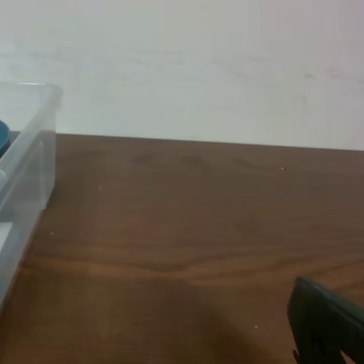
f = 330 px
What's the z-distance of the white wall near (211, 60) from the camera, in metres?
0.562 metres

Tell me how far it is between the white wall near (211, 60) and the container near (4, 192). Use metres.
0.442 metres

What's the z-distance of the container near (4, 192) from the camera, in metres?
0.213 metres

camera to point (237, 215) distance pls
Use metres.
0.435 metres

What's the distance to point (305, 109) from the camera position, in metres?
0.622 metres

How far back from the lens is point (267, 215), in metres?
0.444 metres

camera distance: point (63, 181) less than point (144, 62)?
Yes

